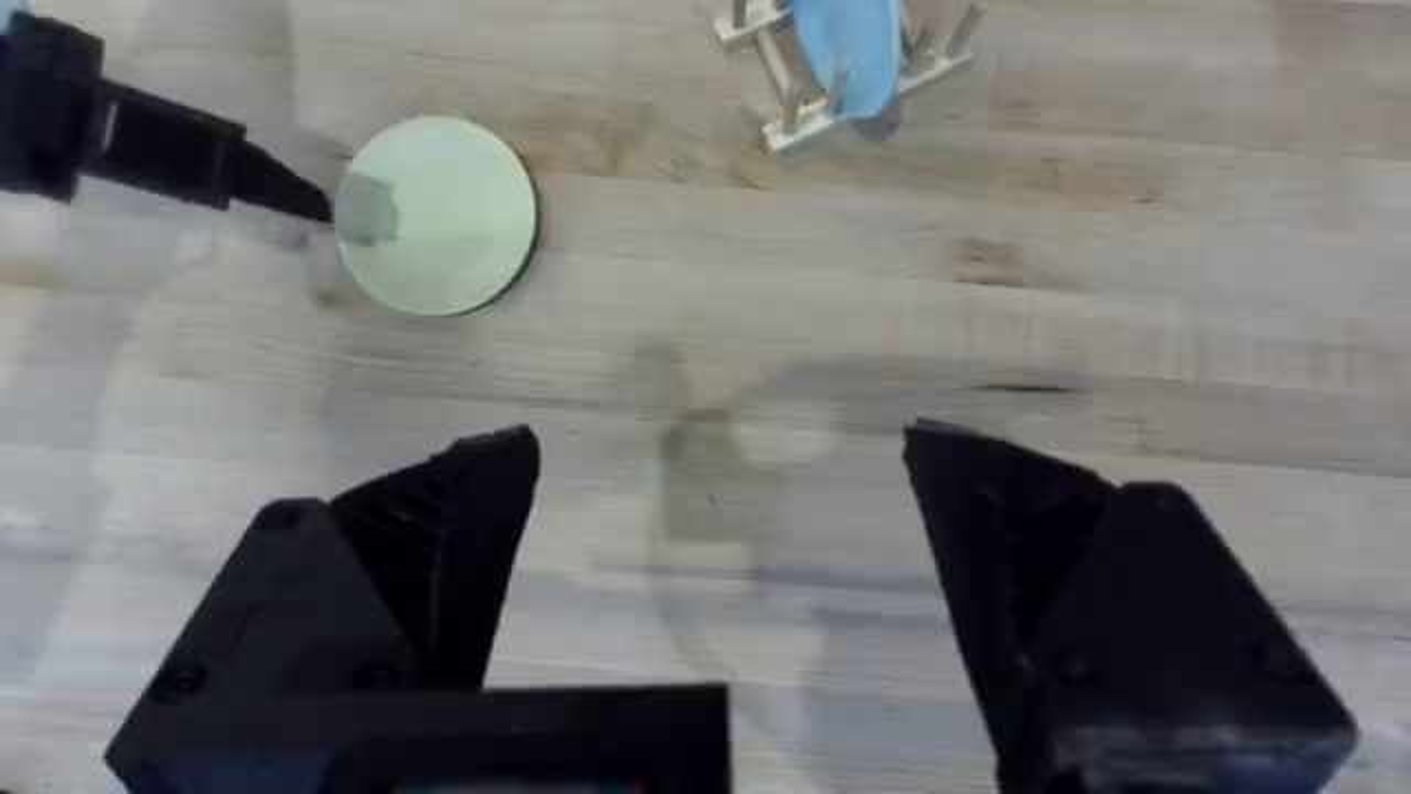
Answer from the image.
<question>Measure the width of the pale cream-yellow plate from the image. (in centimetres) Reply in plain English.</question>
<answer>From the image, the width of the pale cream-yellow plate is estimated at 11.6 cm.</answer>
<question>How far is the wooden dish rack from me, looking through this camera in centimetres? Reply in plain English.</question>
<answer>The estimated depth of the wooden dish rack from the camera is 45.2 cm.</answer>
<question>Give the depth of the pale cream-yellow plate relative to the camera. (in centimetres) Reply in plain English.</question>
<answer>The z-distance from the camera to the pale cream-yellow plate is 46.7 cm.</answer>
